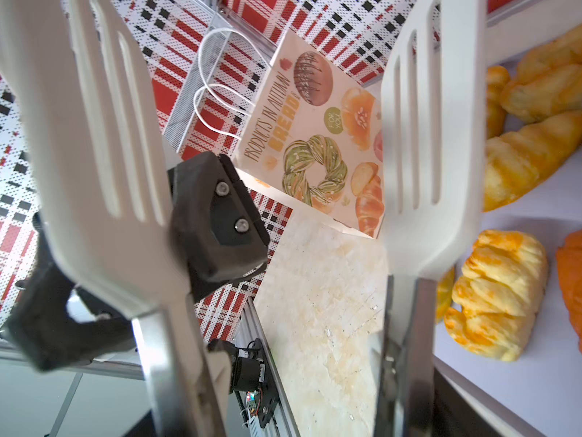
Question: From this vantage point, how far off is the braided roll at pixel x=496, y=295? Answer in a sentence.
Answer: From where the picture was taken, the braided roll at pixel x=496, y=295 is about 19.9 cm away.

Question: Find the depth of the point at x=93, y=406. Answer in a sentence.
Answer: Seen from the camera, the point at x=93, y=406 lies at a depth of 82.1 cm.

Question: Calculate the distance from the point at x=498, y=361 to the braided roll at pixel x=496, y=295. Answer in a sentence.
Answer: The point at x=498, y=361 and the braided roll at pixel x=496, y=295 are 6.8 cm apart.

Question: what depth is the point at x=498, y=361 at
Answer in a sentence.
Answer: The point at x=498, y=361 is at a depth of 21.7 cm.

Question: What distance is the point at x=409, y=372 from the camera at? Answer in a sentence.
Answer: The point at x=409, y=372 appears at a camera distance of 6.2 cm.

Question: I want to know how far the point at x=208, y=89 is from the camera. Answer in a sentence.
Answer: From the lens, the point at x=208, y=89 is about 71.9 cm away.

